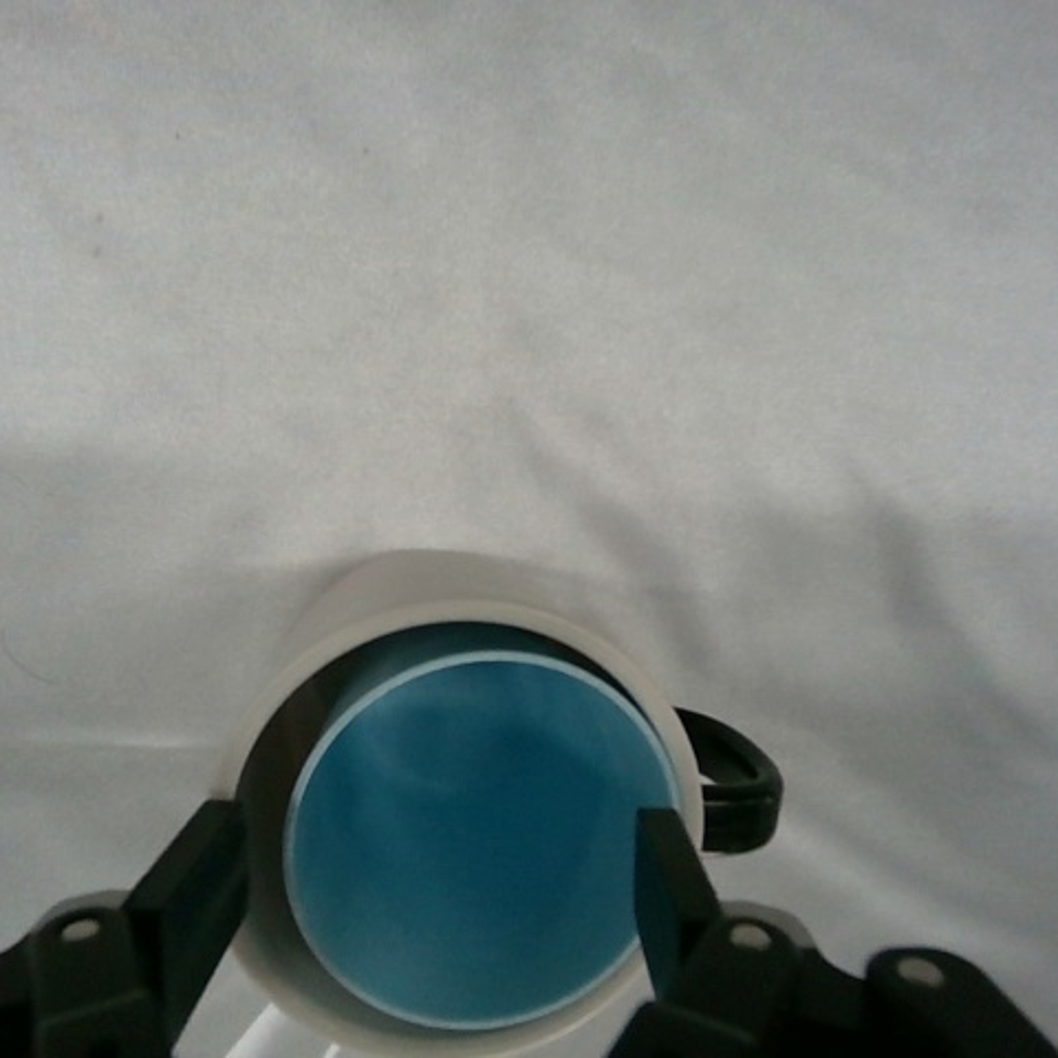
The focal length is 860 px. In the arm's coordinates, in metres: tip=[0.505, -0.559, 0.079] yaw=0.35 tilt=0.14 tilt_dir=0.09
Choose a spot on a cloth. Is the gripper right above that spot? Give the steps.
Cloth: at (768, 320)
Spot straight below the gripper: (423, 748)
Error right in the image ≈ 0.101 m
Error up in the image ≈ 0.112 m
Image right, in the arm's axes = (cos(yaw), sin(yaw)) = (cos(0.35), sin(0.35)) = (0.939, 0.343)
Image up, in the arm's axes = (-sin(yaw), cos(yaw)) = (-0.343, 0.939)
Move = error right × image right + error up × image up = 0.101 × (0.939, 0.343) + 0.112 × (-0.343, 0.939) = (0.056, 0.140) m
Goal = tip + move = (0.505, -0.559) + (0.056, 0.140) = (0.561, -0.419) m
Distance to move = √(0.056² + 0.140²) = 0.151 m
Lined up (within 0.02 m)? 0.151 ≥ 0.02, so no
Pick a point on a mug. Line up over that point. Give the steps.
Mug: at (406, 737)
Spot straight below the gripper: (423, 748)
Error right in the image ≈ -0.004 m
Error up in the image ≈ 0.003 m
Image right, in the arm's axes = (cos(yaw), sin(yaw)) = (cos(0.35), sin(0.35)) = (0.939, 0.343)
Image up, in the arm's axes = (-sin(yaw), cos(yaw)) = (-0.343, 0.939)
Move = error right × image right + error up × image up = -0.004 × (0.939, 0.343) + 0.003 × (-0.343, 0.939) = (-0.005, 0.001) m
Goal = tip + move = (0.505, -0.559) + (-0.005, 0.001) = (0.500, -0.558) m
Distance to move = √((-0.005)² + 0.001²) = 0.005 m
Lined up before moving (within 0.02 m)? 0.005 < 0.02, so yes
